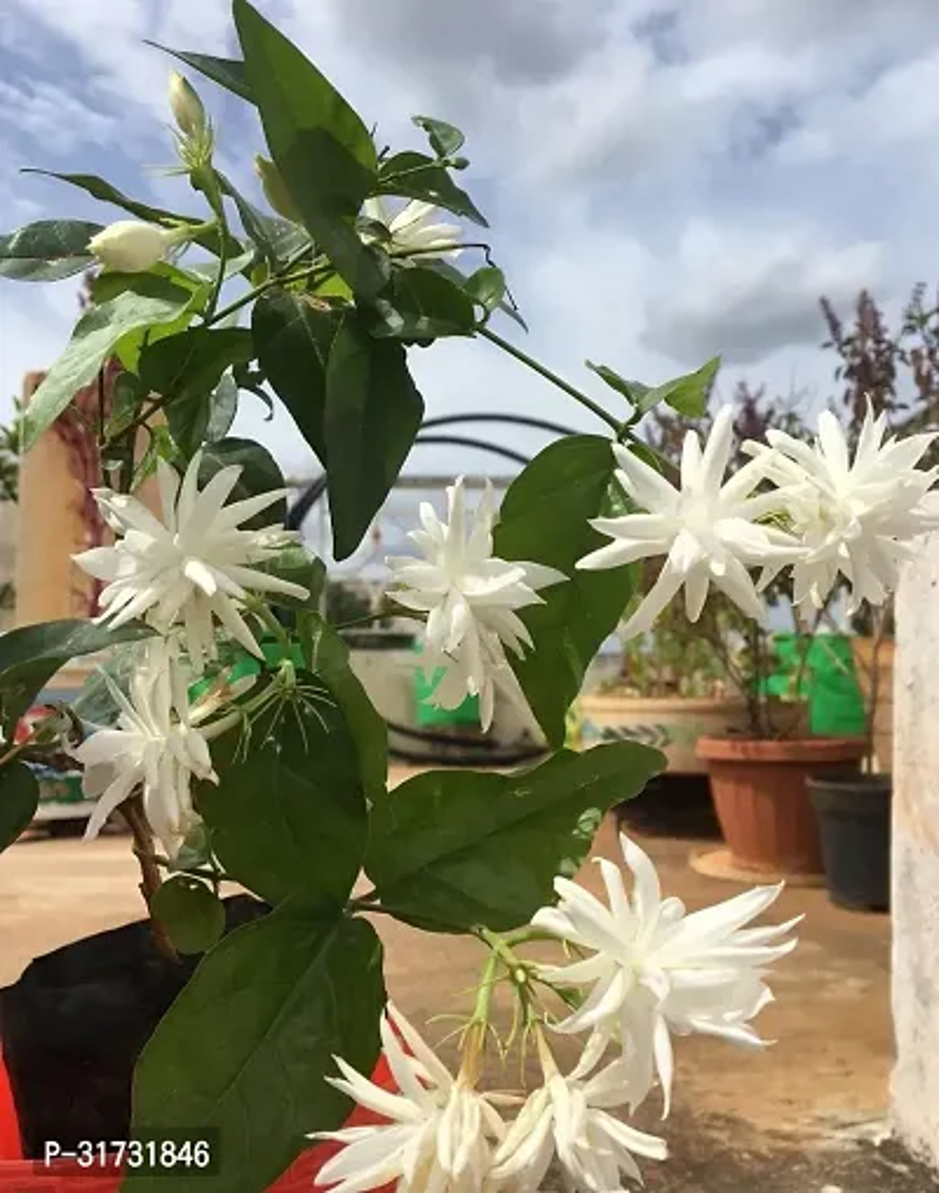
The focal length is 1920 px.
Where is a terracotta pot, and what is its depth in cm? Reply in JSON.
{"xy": [773, 797], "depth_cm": 345.3}
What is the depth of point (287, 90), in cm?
145.4
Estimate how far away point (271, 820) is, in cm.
147.8
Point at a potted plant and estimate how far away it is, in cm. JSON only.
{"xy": [773, 717], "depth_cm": 375.7}
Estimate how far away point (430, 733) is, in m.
5.364
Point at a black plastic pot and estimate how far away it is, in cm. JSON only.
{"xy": [855, 839], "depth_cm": 312.1}
